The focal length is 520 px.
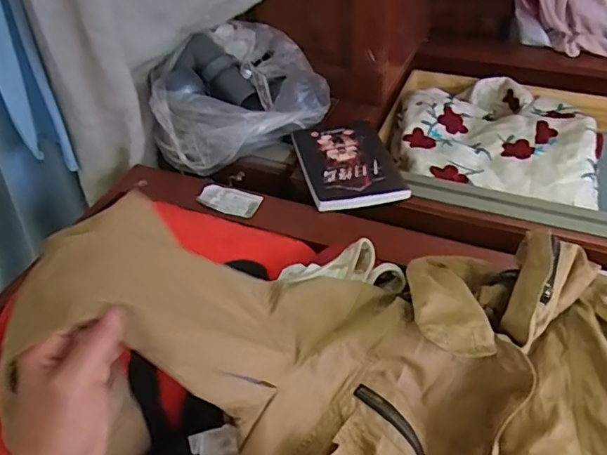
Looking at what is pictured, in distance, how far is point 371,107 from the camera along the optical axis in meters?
0.946

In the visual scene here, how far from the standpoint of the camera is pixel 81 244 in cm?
32.4

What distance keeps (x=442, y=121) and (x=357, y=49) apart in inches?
9.54

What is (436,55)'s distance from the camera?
115.5cm

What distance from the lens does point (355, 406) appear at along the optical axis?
0.438 meters

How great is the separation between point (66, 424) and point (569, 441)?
14.26 inches

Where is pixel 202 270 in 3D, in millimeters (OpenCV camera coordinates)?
(-82, 35, 427)

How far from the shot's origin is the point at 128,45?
2.484 ft

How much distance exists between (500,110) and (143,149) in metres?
0.759

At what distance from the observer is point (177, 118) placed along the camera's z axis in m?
0.827

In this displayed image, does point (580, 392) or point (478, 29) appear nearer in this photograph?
point (580, 392)

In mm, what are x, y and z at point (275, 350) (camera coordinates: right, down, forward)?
(-23, 101, 430)

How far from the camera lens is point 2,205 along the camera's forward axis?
1344 millimetres

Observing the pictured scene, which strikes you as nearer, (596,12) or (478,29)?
(596,12)

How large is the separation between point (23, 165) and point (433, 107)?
0.774m

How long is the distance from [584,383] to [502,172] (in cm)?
52.9

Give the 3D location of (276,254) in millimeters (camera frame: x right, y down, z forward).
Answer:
(-36, 36, 699)

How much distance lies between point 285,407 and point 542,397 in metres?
0.214

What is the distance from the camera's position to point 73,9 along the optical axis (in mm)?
689

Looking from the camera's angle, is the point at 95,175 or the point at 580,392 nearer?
the point at 580,392

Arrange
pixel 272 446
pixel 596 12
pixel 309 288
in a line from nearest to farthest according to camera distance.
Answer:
1. pixel 272 446
2. pixel 309 288
3. pixel 596 12

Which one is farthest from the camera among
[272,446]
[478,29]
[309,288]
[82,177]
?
[478,29]

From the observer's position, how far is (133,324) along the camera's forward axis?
334mm
